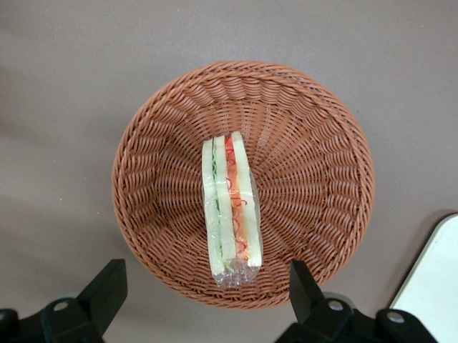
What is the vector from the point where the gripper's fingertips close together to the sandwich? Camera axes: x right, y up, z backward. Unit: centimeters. (1.1, 2.1, -10.5)
